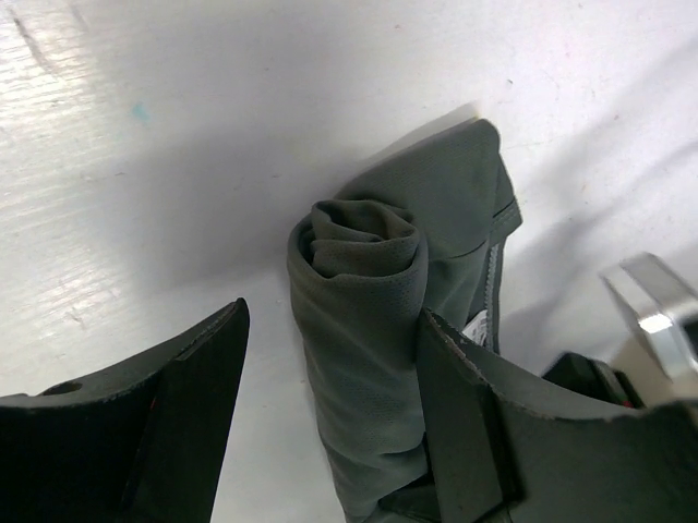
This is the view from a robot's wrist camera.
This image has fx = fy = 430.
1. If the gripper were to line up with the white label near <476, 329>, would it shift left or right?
Right
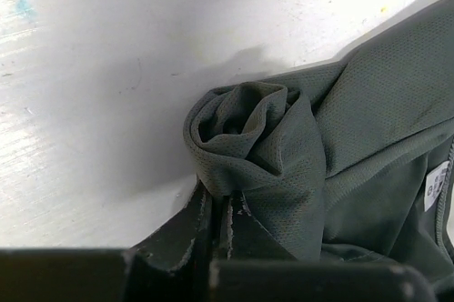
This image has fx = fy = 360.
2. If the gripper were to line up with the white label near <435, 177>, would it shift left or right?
Right
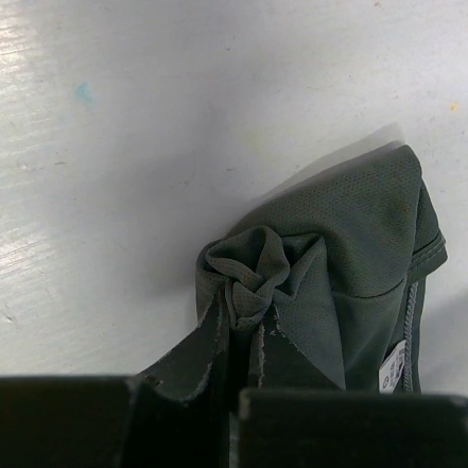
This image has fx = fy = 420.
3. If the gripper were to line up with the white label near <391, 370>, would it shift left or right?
Right
